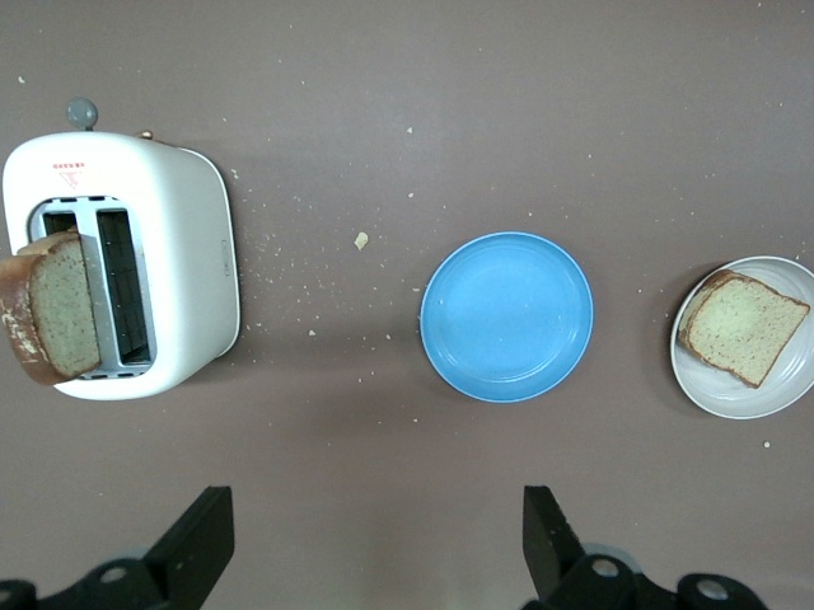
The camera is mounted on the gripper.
Q: Swiping the toaster toward the gripper: left or right, from the camera's view?
A: right
Q: Should a planner that only sees the right half of the picture be able to grasp the toaster?
A: no
